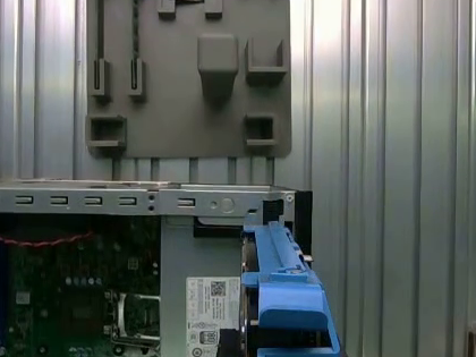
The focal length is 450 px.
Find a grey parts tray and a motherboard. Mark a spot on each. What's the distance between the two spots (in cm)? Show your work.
Grey parts tray: pixel (187, 37), depth: about 45.4 cm
Motherboard: pixel (39, 306), depth: about 43.7 cm
Gap in the image plane: about 30.4 cm
Depth gap = 45.4 - 43.7 = 1.7 cm
Straight-line distance = sqrt(gap in the image plane^2 + depth gap^2) = sqrt(30.4^2 + 1.7^2) = 30.4 cm
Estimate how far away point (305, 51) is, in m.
0.470
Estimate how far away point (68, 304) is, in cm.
43.8
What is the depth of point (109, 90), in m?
0.442
